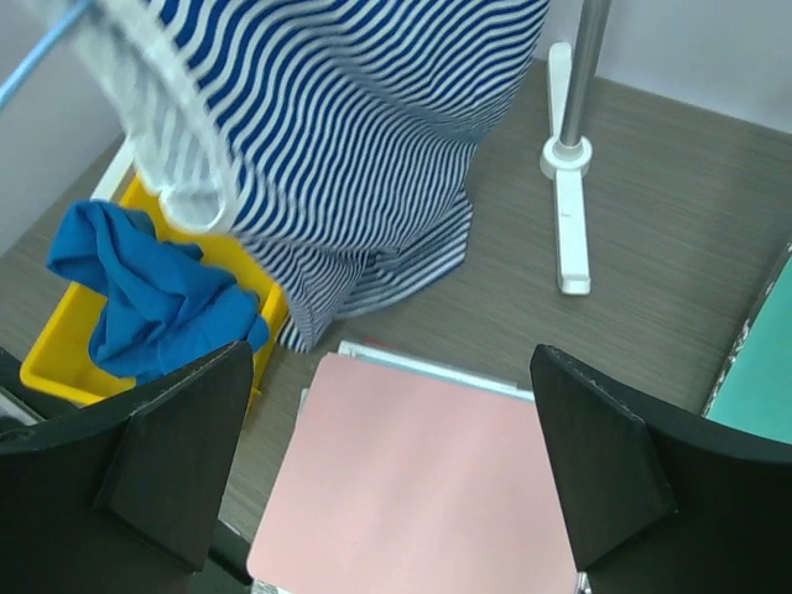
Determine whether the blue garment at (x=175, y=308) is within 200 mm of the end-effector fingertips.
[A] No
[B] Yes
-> A
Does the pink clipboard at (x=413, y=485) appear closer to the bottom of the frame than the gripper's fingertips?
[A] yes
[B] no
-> A
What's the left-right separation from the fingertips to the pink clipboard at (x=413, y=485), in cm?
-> Right by 1.7 cm
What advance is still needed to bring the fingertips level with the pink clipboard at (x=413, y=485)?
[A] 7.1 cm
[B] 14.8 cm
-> A
